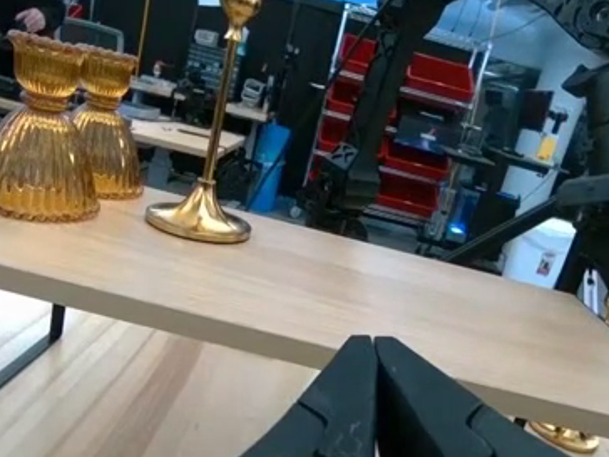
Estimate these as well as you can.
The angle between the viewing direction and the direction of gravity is 74°.
